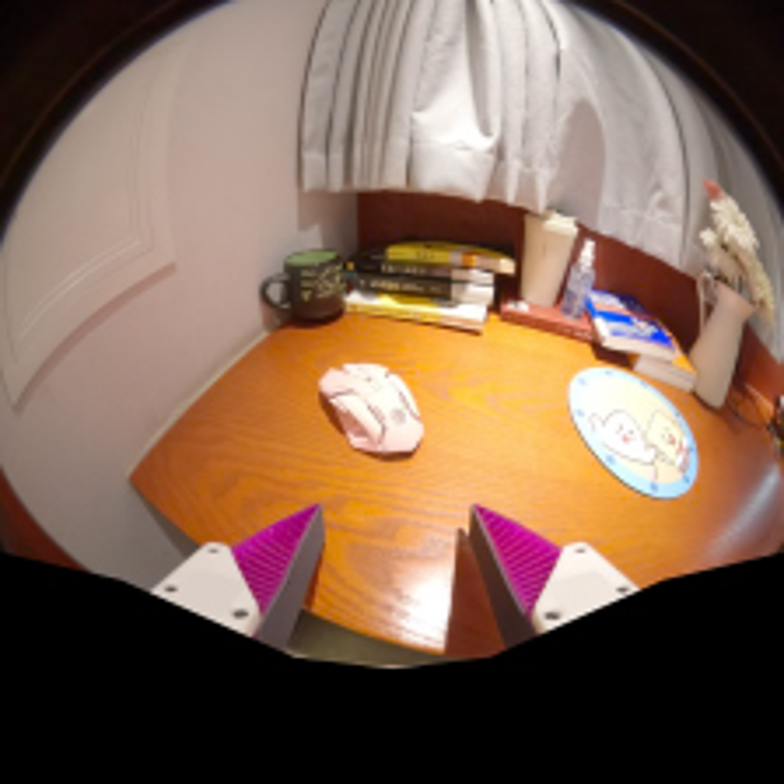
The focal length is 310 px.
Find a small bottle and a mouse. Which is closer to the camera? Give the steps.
Small bottle: at (582, 278), depth ≈ 37.5 cm
Mouse: at (376, 411), depth ≈ 25.1 cm
Comparison: 25.1 < 37.5
Closer: mouse
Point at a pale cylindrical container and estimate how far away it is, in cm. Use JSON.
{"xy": [547, 239], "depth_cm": 37.4}
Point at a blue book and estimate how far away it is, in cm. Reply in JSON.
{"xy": [621, 323], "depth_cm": 37.3}
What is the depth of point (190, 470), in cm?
23.4
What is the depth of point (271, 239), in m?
0.369
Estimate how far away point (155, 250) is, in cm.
20.2
